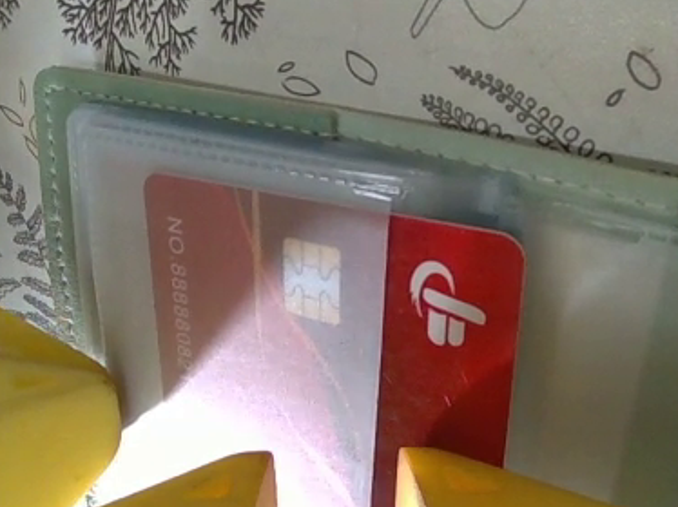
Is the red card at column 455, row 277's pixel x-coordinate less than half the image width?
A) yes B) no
B)

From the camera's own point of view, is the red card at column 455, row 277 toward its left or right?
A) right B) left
A)

